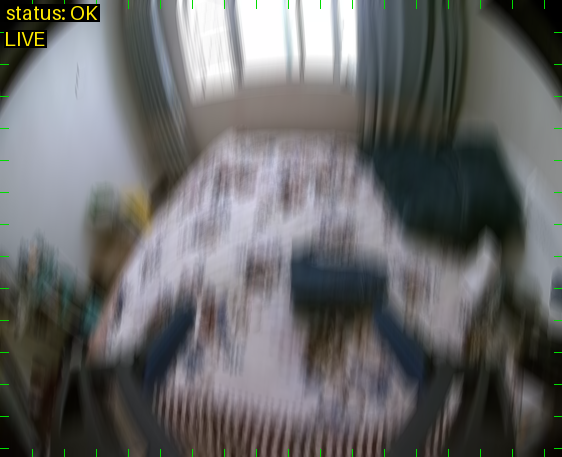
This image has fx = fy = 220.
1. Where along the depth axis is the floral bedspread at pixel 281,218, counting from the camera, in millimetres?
990 millimeters
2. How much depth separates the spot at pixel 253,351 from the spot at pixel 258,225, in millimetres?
376 millimeters
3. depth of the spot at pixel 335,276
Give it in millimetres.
668 millimeters
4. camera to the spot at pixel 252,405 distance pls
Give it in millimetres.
468 millimeters
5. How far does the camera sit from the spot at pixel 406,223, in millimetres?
832 millimeters
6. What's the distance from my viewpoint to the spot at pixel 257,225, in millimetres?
967 millimeters
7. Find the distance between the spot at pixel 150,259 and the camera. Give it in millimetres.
876 millimeters
